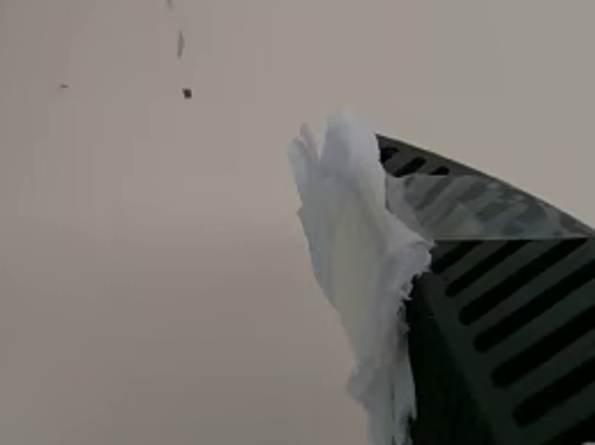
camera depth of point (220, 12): 42.9 centimetres.
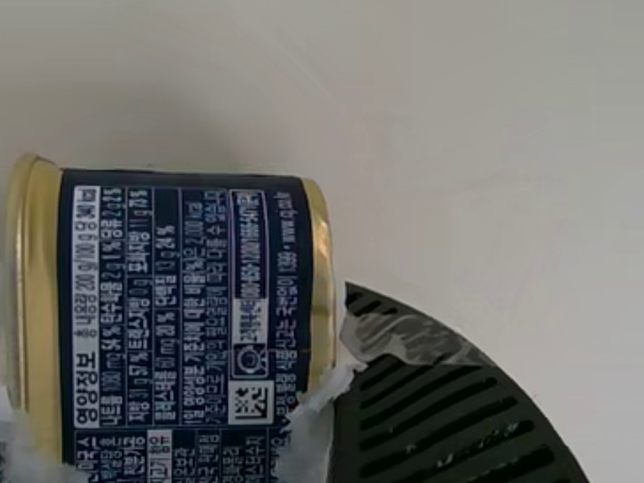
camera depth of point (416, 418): 9.5 centimetres.
